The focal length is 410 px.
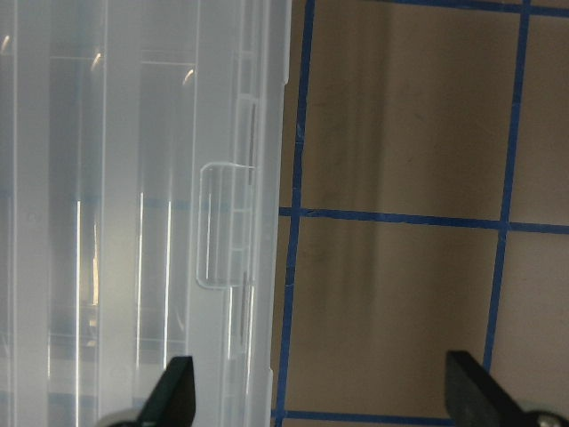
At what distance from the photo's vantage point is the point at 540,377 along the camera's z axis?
485 millimetres

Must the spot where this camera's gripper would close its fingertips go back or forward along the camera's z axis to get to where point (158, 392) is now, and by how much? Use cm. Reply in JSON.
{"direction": "back", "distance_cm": 4.0}

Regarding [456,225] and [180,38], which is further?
[456,225]

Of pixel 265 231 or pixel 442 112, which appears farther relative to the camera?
pixel 442 112

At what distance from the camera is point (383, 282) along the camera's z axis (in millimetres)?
470

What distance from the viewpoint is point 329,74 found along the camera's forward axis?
448 mm

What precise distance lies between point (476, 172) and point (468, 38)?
14.6 cm

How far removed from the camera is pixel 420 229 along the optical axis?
0.47 meters

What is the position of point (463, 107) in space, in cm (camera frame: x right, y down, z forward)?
(19.3, -11.5, 45.5)

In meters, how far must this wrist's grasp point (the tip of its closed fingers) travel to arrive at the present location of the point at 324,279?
0.31

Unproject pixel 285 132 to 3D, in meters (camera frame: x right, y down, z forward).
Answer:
(-0.004, -0.086, 0.452)

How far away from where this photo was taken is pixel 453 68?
17.77 inches

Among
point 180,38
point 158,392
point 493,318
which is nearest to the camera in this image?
point 158,392

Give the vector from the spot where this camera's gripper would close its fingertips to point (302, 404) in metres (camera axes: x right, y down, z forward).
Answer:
(0.004, 0.166, 0.320)

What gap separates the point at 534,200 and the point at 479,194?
6.5 centimetres

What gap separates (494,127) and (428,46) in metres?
0.12

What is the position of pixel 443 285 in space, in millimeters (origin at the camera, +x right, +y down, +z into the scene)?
(176, 85, 472)

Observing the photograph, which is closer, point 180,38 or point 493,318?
point 180,38

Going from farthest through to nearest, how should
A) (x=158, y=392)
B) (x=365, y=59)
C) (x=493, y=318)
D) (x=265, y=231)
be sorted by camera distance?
(x=493, y=318)
(x=365, y=59)
(x=265, y=231)
(x=158, y=392)

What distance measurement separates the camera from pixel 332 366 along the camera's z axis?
0.48 meters

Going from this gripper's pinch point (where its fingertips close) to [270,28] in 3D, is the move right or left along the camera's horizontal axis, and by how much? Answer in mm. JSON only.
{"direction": "left", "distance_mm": 24}

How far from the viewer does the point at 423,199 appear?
0.46 m

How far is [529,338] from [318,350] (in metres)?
0.25

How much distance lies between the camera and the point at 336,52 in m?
0.45

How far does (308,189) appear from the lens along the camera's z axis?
458 mm

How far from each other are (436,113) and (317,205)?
16.7 cm
